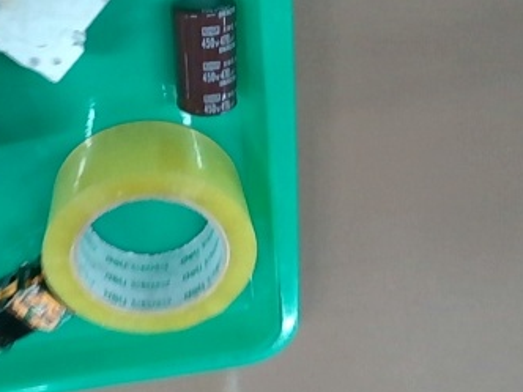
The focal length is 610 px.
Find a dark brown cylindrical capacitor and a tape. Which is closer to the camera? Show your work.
Dark brown cylindrical capacitor: pixel (202, 14), depth: about 26.3 cm
Tape: pixel (125, 290), depth: about 34.8 cm
Comparison: 26.3 < 34.8
Closer to the camera: dark brown cylindrical capacitor
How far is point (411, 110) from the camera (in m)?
0.33
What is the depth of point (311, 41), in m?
0.30
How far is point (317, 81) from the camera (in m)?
0.32
